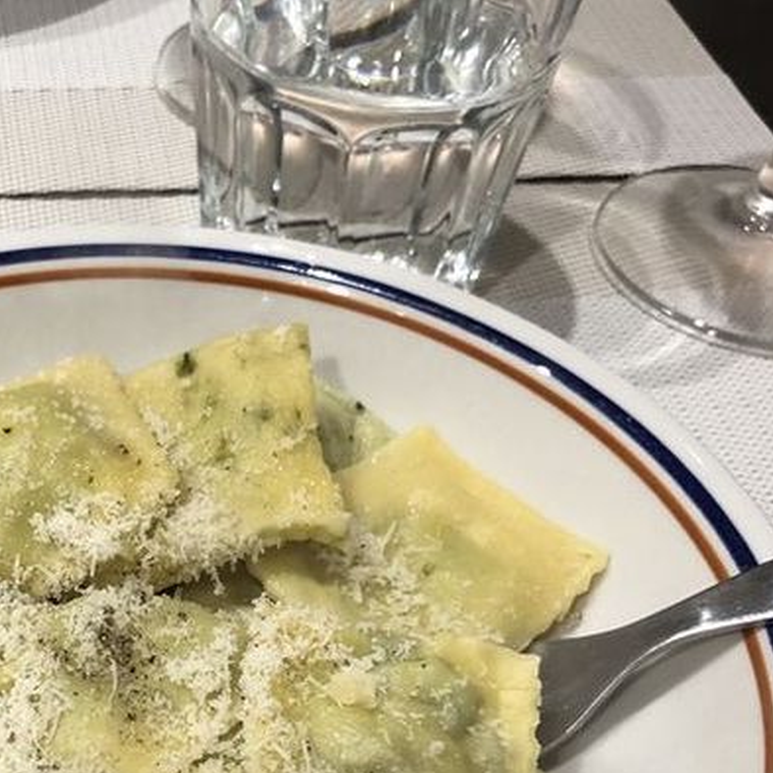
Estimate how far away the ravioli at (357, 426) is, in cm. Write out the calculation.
Edges: (334, 386), (334, 472)
True span ≈ 1.9 cm
Span in the image = 472 - 386 = 86 px
Focal length ≈ 1590 px
Distance from the camera = focal length · true span / span in the image = 1590 · 1.9 / 86 = 35.1 cm
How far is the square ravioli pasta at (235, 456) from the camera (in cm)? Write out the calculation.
Edges: (201, 345), (250, 559)
True span ≈ 4.4 cm
Span in the image = √((250 - 201)² + (559 - 345)²) = 220 px
Distance from the camera = focal length · true span / span in the image = 1590 · 4.4 / 220 = 31.8 cm
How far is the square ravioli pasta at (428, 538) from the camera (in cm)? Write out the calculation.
Edges: (338, 475), (553, 630)
True span ≈ 5.4 cm
Span in the image = √((553 - 338)² + (630 - 475)²) = 265 px
Distance from the camera = focal length · true span / span in the image = 1590 · 5.4 / 265 = 32.4 cm
